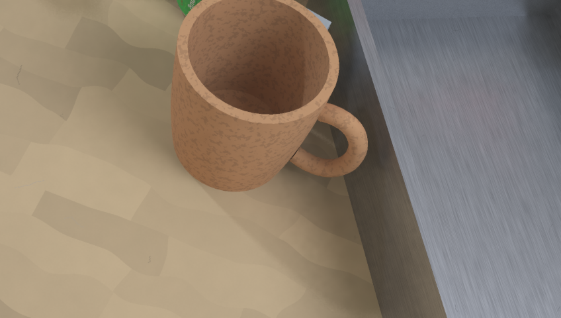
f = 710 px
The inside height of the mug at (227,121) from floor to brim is 7.9 cm.
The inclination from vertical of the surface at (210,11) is 0°.
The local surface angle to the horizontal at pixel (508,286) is 0°.
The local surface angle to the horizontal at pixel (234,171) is 85°.
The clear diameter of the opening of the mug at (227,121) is 7.0 cm.
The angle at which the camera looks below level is 59°.
